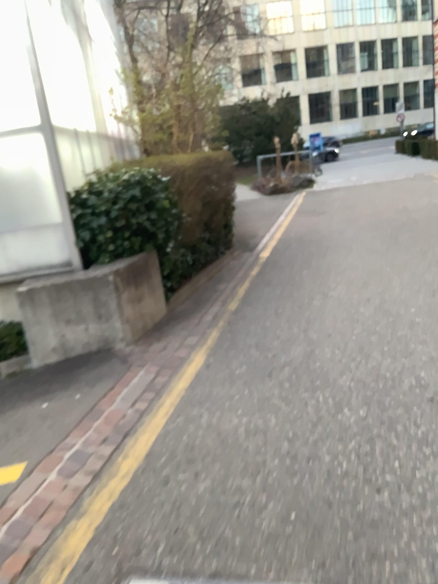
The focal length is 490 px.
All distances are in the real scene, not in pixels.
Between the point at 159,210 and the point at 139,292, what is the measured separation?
837 millimetres

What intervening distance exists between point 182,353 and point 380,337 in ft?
4.92

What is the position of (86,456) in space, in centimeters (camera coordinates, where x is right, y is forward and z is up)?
(-69, 258, -90)

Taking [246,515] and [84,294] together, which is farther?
[84,294]

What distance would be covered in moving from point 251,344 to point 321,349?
0.57 meters

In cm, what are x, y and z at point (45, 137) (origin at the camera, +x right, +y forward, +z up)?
(-133, 380, 115)

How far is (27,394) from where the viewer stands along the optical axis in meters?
3.45

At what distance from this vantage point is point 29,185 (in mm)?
3908

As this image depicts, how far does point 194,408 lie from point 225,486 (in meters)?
0.81

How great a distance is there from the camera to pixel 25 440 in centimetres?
279

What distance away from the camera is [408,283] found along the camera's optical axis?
4633 millimetres

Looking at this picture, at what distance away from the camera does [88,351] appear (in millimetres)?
4109

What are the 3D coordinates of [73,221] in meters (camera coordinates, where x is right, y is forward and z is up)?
(-1.19, 4.03, 0.53)

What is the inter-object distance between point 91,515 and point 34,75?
123 inches

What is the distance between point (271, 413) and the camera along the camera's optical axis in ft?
9.09

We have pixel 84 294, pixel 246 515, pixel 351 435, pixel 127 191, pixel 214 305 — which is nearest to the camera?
pixel 246 515

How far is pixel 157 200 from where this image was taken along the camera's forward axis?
4.61 meters

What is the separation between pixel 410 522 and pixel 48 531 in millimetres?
1448

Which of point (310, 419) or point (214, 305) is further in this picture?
point (214, 305)

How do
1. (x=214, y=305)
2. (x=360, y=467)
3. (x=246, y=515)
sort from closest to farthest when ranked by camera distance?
(x=246, y=515)
(x=360, y=467)
(x=214, y=305)

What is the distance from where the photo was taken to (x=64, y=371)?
12.3 ft

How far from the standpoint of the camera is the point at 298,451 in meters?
2.37

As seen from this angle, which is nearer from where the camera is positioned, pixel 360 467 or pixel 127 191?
pixel 360 467
